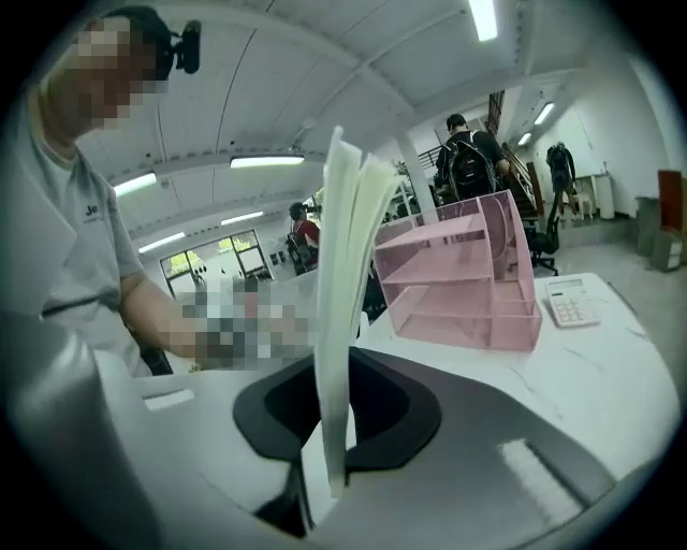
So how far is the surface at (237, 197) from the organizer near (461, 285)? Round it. 4.7 metres
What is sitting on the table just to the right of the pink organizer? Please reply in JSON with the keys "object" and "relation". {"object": "calculator", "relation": "on the table, to the right of the pink organizer"}
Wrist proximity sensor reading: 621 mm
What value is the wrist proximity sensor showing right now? 621 mm
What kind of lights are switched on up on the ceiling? Long white strip lights
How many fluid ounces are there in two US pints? Two US pints make 32 US fluid ounces.
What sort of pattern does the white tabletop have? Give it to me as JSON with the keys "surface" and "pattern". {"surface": "white tabletop", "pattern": "faint grey marble-like veins"}
